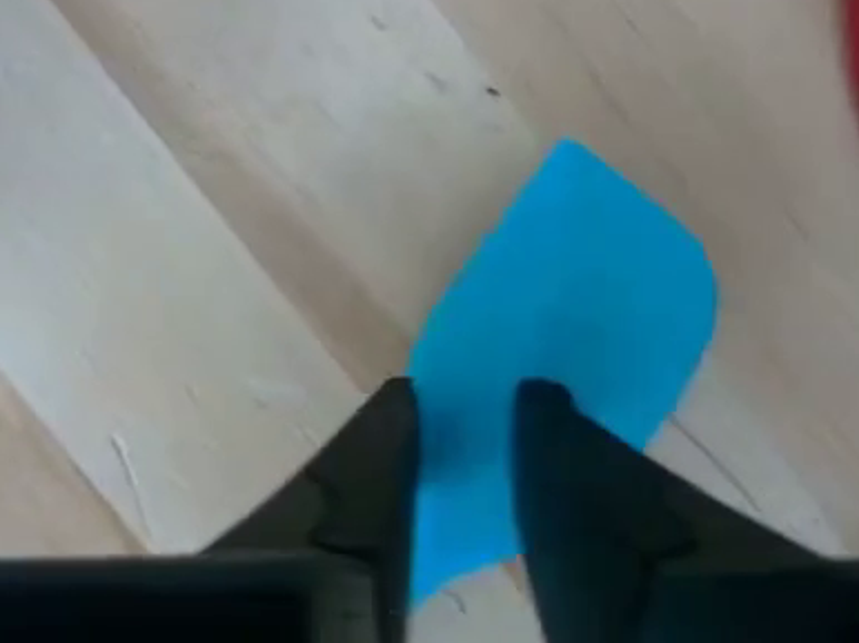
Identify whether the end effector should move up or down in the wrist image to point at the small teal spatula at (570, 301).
up
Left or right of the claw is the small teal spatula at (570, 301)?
right
